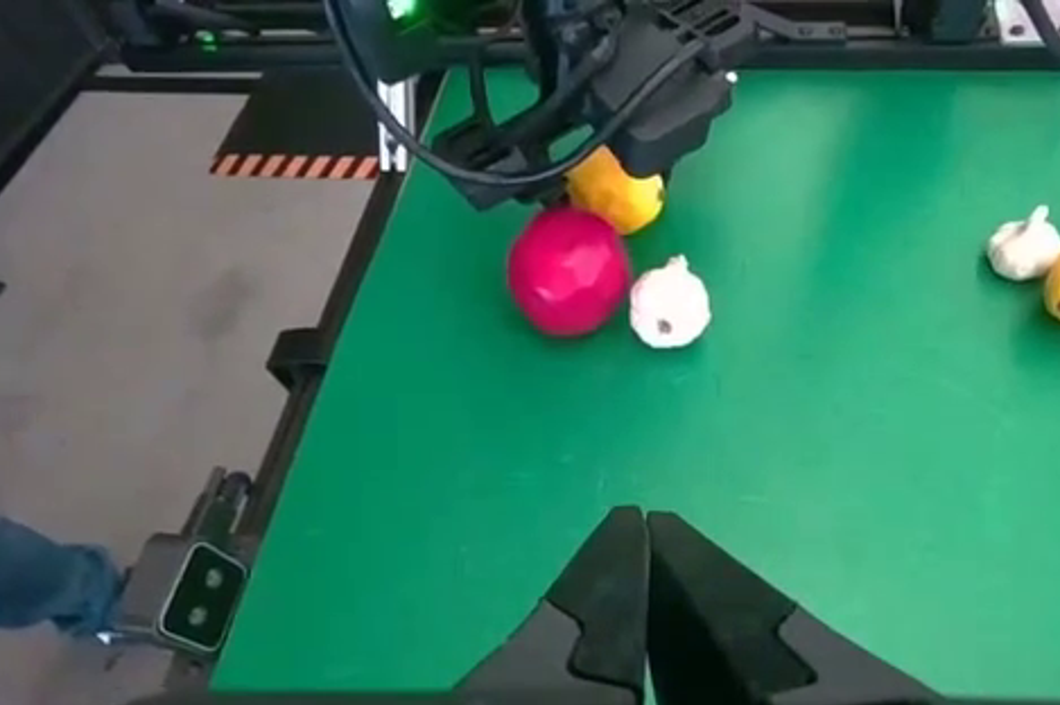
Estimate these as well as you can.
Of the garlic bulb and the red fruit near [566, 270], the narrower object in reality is the garlic bulb.
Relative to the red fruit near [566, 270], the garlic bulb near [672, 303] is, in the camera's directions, 2.2 inches to the right, 0.7 inches down and 0.2 inches forward.
